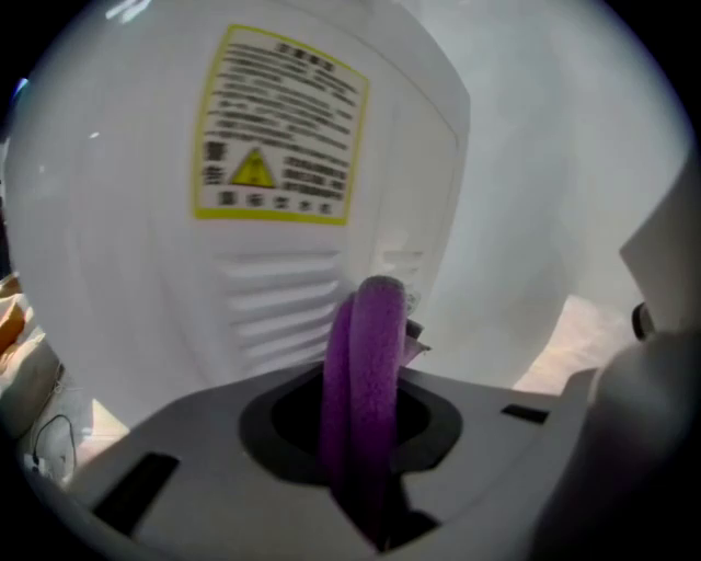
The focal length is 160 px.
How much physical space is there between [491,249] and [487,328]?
0.18 metres

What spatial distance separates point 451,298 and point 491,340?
143mm

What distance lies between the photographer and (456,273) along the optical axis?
0.37 meters

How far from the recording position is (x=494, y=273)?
300mm

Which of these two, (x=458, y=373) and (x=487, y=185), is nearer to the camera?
(x=487, y=185)

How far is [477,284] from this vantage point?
33.4cm

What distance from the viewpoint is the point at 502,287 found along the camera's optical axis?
11.37 inches

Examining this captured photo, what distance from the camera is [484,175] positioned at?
0.28m

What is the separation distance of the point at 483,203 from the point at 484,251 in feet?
0.36

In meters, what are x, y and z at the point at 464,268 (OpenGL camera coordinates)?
(0.279, 0.028, -0.353)

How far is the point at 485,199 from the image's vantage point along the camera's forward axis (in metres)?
0.29

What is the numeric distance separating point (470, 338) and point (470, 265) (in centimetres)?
18.3

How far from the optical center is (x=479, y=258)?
12.75 inches

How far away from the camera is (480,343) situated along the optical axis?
0.33 m

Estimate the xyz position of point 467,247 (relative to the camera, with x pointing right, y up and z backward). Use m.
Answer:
(0.280, 0.080, -0.343)
